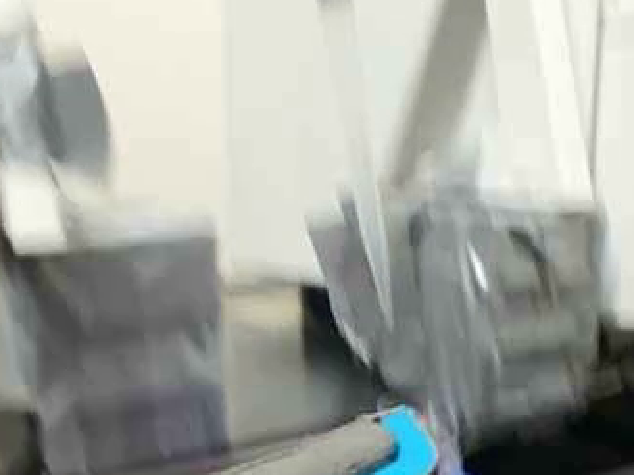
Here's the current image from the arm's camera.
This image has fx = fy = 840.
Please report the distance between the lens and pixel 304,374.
53.8 cm
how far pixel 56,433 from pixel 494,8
32.4 cm
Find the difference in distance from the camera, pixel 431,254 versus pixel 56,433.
10.8 cm
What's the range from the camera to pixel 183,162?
102.2 cm
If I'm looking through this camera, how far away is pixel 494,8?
48.3 cm
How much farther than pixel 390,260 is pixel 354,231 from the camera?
7.7 cm
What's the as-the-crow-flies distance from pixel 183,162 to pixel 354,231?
50.5 cm
